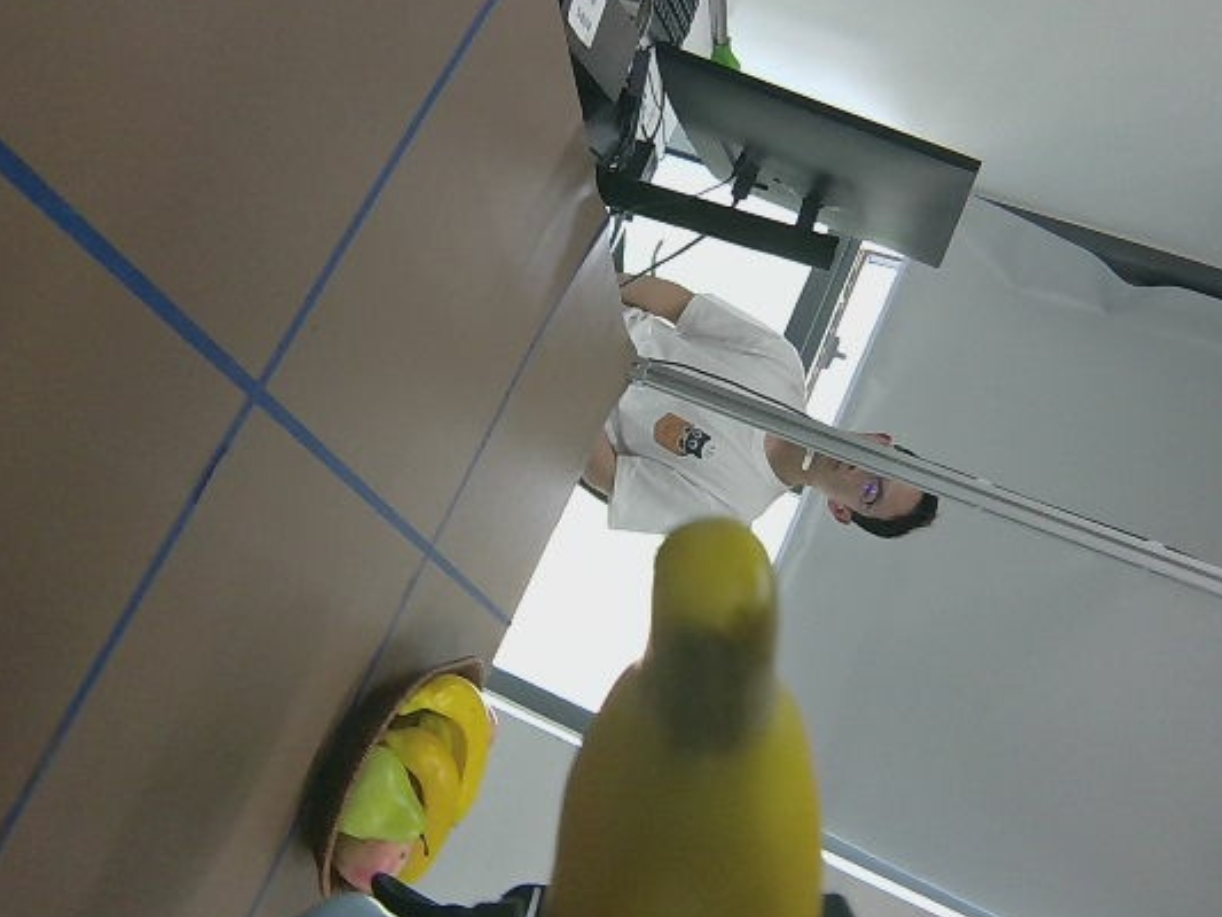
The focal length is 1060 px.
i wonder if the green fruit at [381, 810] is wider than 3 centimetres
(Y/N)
Y.
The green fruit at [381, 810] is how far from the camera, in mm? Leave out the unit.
942
